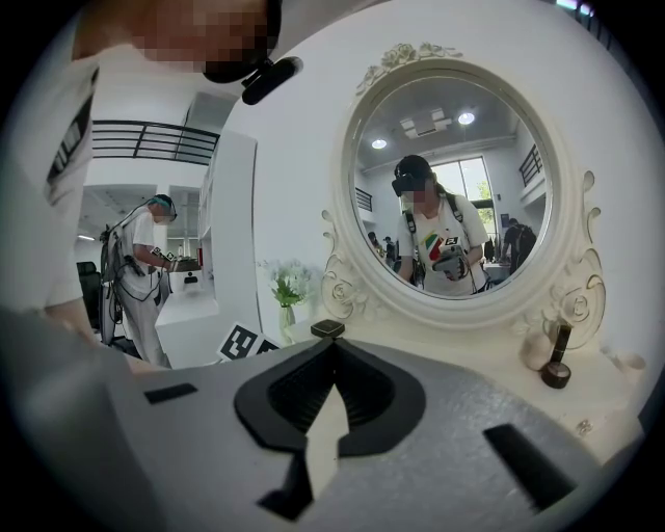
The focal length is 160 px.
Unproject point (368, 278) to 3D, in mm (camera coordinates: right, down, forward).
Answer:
(77, 39, 354)

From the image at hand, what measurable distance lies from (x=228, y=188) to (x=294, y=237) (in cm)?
62.6

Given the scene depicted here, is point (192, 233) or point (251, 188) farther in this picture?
point (192, 233)

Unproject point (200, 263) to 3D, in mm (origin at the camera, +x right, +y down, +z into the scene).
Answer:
(-1270, 12, 1207)

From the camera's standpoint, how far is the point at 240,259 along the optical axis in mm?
848

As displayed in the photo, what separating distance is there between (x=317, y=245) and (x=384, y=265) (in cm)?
23.3

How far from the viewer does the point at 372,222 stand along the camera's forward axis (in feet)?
1.21

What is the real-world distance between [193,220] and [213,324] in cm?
297.0

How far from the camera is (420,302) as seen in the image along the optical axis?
28.0 cm

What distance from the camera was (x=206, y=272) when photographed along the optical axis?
1.17 meters

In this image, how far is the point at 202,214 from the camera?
1.12 meters

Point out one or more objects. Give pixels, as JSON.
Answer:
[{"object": "small dark bottle", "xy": [558, 366]}]

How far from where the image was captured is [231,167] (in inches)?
30.69

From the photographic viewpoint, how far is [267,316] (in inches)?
33.58

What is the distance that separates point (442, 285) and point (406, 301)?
0.08 metres

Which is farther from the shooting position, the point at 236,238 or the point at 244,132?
the point at 244,132

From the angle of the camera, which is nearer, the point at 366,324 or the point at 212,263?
the point at 366,324

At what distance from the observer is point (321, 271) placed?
0.49 metres
